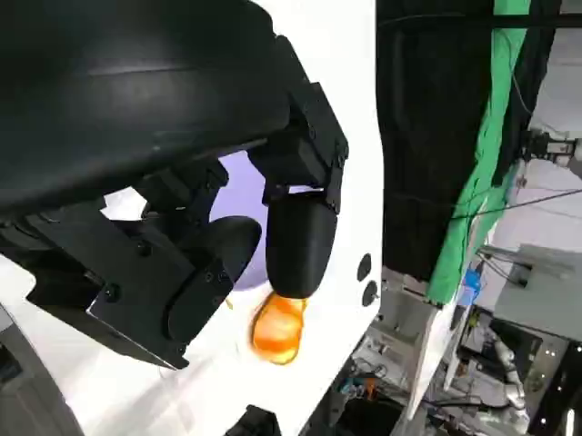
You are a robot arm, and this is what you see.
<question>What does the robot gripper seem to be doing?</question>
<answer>reaching toward items on a table</answer>
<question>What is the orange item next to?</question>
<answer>a purple, plate-like object</answer>
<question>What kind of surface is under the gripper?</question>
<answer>It is a plain white tabletop with a few dark spots near one edge.</answer>
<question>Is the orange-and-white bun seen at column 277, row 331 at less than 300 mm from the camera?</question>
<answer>Nope</answer>
